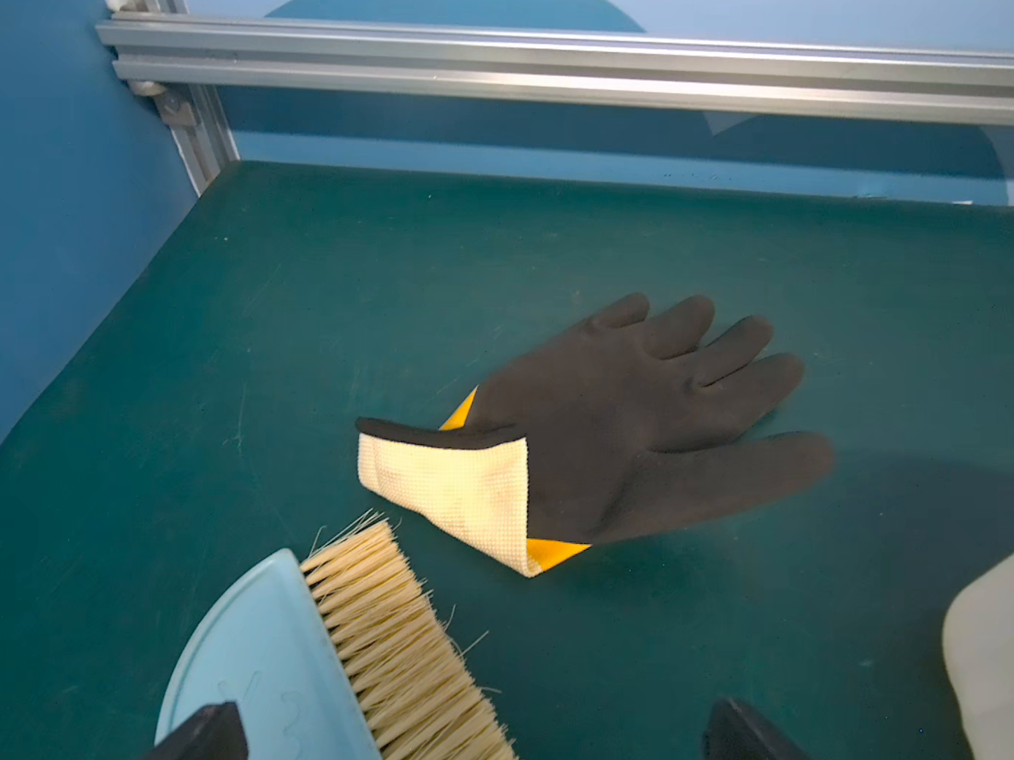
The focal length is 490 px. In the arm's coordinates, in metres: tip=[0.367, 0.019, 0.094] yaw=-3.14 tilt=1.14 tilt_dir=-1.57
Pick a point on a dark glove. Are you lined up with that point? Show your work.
Dark glove: pixel (588, 448)
Going straight down, the gripper lands at: (476, 756)
Error right in the image ≈ 0.048 m
Error up in the image ≈ 0.101 m
Image right, in the arm's axes = (cos(yaw), sin(yaw)) = (cos(-3.14), sin(-3.14)) = (-1.000, -0.002)
Image up, in the arm's axes = (-sin(yaw), cos(yaw)) = (0.002, -1.000)
Move = error right × image right + error up × image up = 0.048 × (-1.000, -0.002) + 0.101 × (0.002, -1.000) = (-0.048, -0.101) m
Goal = tip + move = (0.367, 0.019) + (-0.048, -0.101) = (0.319, -0.082) m
Distance to move = √((-0.048)² + (-0.101)²) = 0.112 m
Lined up (within 0.02 m)? 0.112 ≥ 0.02, so no
